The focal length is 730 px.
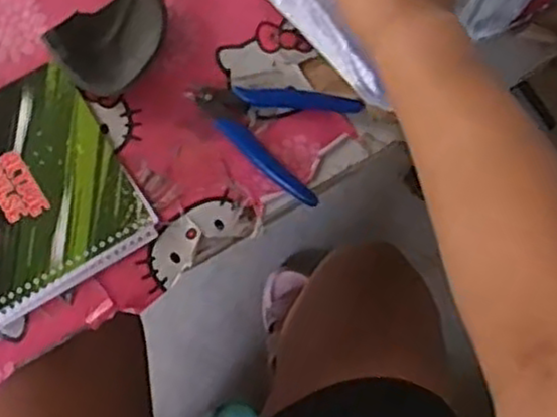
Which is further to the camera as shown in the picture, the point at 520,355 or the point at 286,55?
the point at 286,55

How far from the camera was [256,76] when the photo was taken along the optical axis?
0.543 metres

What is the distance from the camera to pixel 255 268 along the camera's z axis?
47.93 inches

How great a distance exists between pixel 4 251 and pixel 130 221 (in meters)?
0.089

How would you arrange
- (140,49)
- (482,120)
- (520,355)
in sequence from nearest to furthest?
1. (520,355)
2. (482,120)
3. (140,49)

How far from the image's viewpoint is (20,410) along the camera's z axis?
1.709 feet

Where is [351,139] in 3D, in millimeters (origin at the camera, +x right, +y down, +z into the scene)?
(53, -51, 541)

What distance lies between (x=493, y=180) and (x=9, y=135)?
1.095ft

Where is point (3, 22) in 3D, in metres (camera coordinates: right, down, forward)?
(-0.208, -0.141, 0.542)

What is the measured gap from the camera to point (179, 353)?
117.9 centimetres

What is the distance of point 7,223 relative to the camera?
502mm

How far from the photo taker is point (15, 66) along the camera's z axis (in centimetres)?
53.4

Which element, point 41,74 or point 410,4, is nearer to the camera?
point 410,4

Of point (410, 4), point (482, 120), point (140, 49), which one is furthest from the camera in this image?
point (140, 49)

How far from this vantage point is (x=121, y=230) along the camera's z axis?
1.663 ft

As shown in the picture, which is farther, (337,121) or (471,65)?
(337,121)

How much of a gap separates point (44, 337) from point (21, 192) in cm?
10.3

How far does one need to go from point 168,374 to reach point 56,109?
73.0 centimetres

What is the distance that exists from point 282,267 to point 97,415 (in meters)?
0.677

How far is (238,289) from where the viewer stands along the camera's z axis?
3.967 feet

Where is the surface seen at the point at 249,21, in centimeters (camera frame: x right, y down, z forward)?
(-2.2, -14.1, 55.2)

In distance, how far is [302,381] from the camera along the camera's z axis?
2.101 ft

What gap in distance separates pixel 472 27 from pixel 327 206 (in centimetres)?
69.7
